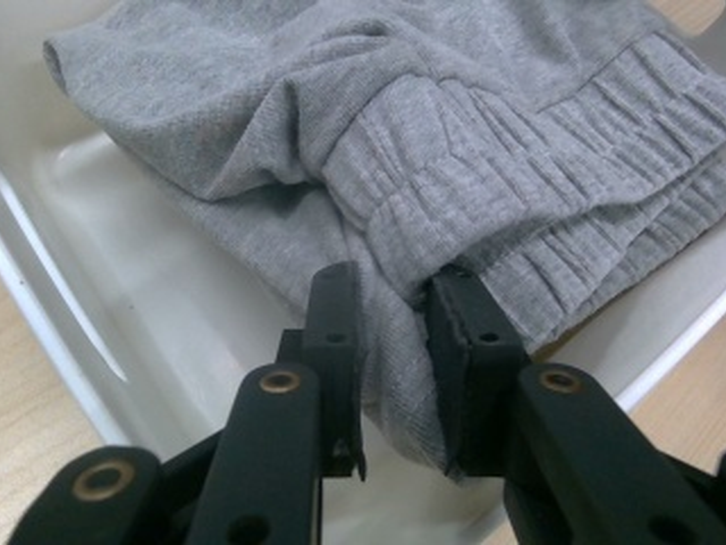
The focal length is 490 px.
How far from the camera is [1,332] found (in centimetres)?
16.3

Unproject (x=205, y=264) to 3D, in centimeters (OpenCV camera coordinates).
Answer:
(-6.2, -0.3, 19.0)

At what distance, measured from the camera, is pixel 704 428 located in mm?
209

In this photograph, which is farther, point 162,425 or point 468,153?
point 162,425

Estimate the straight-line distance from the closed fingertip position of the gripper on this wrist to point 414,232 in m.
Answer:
0.03

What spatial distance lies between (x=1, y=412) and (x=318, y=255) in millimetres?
123

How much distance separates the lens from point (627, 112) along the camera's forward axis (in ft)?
0.40

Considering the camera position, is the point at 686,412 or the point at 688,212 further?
the point at 686,412

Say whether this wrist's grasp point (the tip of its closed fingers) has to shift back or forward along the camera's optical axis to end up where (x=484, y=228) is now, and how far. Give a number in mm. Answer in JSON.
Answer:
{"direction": "back", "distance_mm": 20}

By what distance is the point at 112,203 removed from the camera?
0.632ft

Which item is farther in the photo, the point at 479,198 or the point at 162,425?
the point at 162,425

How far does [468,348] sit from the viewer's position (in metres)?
0.08

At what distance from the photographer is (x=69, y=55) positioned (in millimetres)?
116

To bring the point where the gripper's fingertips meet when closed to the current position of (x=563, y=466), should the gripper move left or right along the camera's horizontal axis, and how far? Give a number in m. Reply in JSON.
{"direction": "right", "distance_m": 0.018}

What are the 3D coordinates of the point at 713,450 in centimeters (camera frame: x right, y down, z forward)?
(14.4, 7.3, 20.6)

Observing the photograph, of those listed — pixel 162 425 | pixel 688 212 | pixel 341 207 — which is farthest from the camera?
pixel 162 425

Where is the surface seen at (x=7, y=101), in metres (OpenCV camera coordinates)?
(-0.125, -0.060, 0.167)

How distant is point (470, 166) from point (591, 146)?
3.9 cm

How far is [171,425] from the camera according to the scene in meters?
0.16

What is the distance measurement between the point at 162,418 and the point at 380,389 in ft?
0.34

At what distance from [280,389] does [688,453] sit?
0.668 feet

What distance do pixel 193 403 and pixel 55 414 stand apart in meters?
0.04

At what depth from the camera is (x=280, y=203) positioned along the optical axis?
12.4 cm

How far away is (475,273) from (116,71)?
0.10m

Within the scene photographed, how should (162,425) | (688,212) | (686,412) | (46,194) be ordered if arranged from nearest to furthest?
(688,212)
(162,425)
(46,194)
(686,412)

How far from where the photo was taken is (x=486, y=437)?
0.262ft

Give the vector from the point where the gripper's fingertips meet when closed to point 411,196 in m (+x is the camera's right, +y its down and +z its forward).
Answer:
(0.004, -0.022, -0.018)
